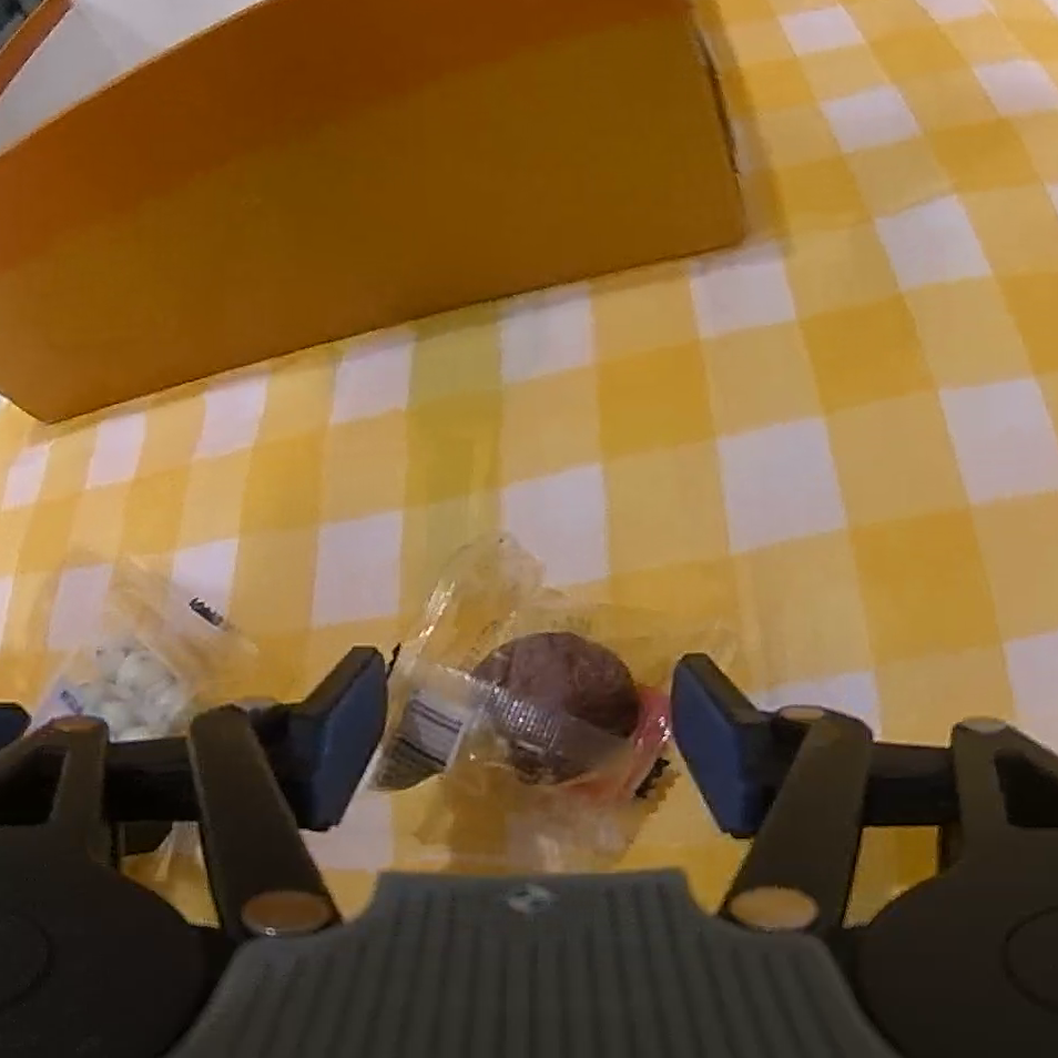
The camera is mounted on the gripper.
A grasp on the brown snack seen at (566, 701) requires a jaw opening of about 2.5 centimetres.
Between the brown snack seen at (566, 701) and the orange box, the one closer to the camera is the brown snack.
